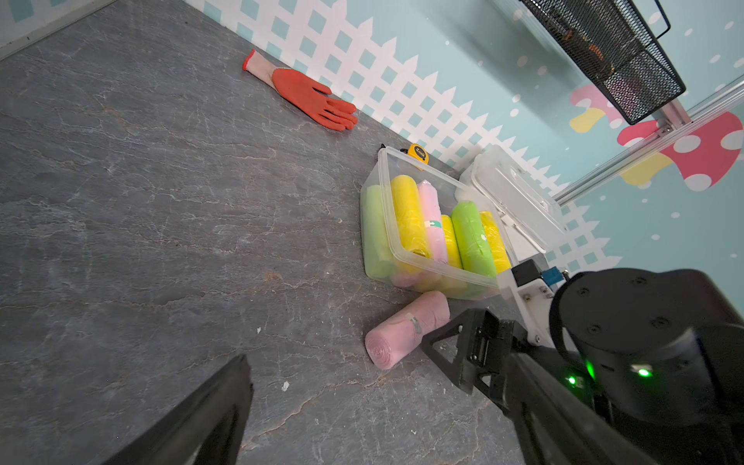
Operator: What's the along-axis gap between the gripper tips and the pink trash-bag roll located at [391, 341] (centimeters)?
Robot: 14.8
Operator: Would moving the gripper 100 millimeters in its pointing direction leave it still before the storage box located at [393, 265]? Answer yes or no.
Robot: Yes.
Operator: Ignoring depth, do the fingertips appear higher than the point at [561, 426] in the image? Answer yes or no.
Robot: Yes.
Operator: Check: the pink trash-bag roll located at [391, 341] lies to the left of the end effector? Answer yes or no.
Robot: No.
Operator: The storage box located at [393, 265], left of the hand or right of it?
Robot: right
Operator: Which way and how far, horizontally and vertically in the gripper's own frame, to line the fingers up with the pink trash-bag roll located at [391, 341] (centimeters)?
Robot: 1.8 to the right, then 15.8 down
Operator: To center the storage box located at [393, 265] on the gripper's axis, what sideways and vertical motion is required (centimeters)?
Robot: 2.4 to the right, then 11.0 down
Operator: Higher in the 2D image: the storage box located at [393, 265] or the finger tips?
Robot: The storage box located at [393, 265].
